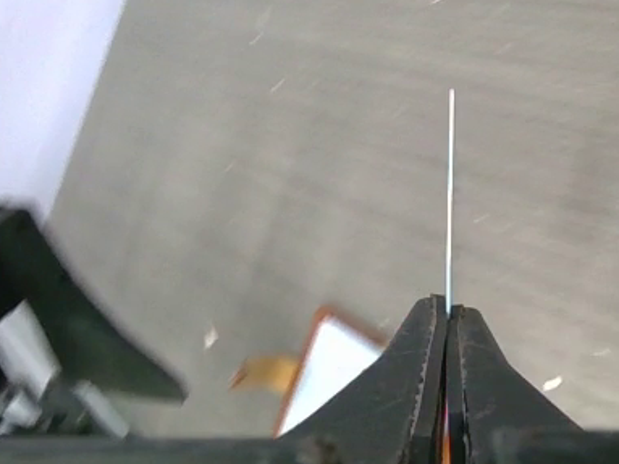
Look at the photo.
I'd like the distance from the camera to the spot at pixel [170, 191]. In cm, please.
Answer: About 60.3 centimeters from the camera.
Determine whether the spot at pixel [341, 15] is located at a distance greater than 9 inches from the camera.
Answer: Yes.
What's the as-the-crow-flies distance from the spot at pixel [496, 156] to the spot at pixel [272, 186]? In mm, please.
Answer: That's roughly 186 millimeters.
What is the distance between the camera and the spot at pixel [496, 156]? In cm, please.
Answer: The depth is 36.6 centimeters.
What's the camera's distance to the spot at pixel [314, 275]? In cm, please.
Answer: I'd say 45.4 centimeters.
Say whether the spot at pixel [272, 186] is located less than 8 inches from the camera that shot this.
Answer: No.
